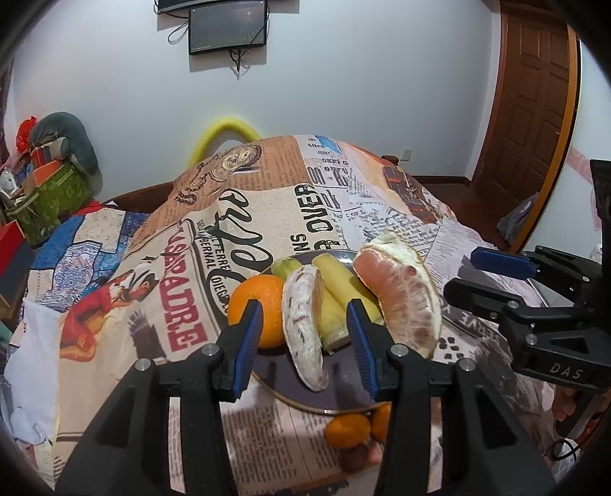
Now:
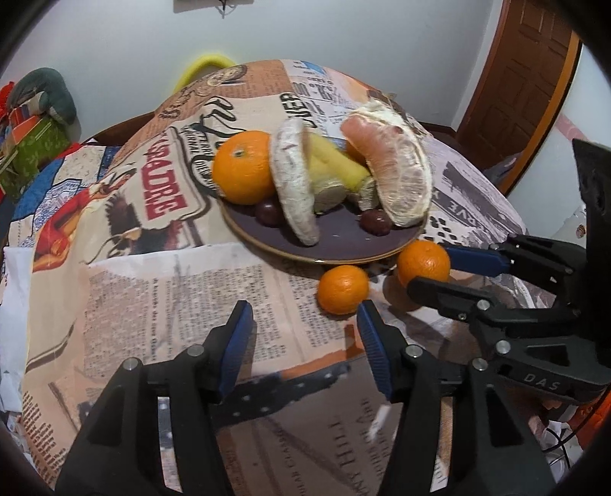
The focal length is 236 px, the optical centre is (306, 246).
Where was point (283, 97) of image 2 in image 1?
[297, 190]
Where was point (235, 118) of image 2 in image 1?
[250, 218]
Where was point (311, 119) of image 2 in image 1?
[326, 219]
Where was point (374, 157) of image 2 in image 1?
[385, 300]
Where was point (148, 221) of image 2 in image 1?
[172, 353]
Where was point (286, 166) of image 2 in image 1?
[297, 339]
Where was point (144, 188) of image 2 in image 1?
[164, 309]
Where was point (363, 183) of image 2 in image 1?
hidden
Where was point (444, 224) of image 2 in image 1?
[452, 342]
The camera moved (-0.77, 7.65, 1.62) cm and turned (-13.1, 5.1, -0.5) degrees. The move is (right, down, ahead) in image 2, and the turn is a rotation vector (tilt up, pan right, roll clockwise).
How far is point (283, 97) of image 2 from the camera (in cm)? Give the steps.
In image 1: (297, 190)
Lens distortion: too large to triangulate
Depth ≈ 36.4 cm
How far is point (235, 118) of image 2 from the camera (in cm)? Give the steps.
In image 1: (250, 218)
Lens distortion: too large to triangulate
Depth ≈ 32.2 cm
